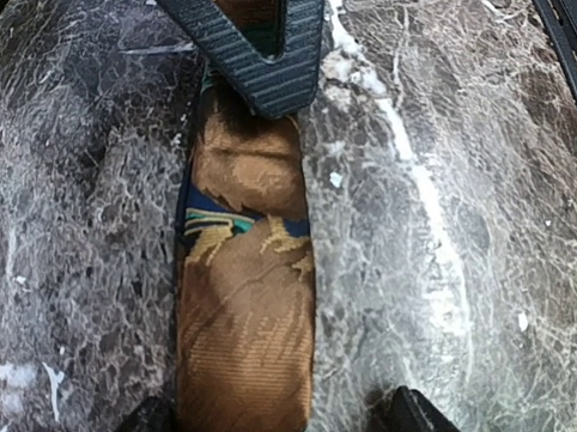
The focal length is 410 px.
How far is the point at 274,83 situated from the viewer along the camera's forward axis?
9.7cm

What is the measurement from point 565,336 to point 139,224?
5.35 inches

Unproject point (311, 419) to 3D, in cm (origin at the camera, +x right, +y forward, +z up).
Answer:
(0.6, 9.9, -5.4)

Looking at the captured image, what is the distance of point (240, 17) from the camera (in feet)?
0.414

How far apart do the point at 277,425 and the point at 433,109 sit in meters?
0.109

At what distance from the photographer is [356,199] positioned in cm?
12.1

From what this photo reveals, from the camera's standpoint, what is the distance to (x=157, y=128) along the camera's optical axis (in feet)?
0.431

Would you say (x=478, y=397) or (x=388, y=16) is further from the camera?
(x=388, y=16)

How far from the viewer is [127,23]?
15.1cm

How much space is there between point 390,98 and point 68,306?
0.407 feet

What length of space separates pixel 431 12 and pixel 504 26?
0.034m

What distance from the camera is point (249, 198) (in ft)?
0.333

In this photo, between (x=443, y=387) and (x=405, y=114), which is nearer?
(x=443, y=387)

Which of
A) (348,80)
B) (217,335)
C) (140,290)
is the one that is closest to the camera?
(217,335)

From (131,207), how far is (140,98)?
42mm

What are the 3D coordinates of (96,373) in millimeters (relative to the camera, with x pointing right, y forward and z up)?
(-55, 103, -46)

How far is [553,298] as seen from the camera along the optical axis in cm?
10.7

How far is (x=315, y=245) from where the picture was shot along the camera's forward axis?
116 millimetres

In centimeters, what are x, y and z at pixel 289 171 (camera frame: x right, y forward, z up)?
(0.0, 10.8, 1.2)

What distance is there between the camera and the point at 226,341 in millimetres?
87

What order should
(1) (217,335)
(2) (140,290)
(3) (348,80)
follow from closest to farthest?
1. (1) (217,335)
2. (2) (140,290)
3. (3) (348,80)

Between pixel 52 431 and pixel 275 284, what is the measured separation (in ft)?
0.273

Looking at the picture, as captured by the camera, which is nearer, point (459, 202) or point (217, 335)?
point (217, 335)
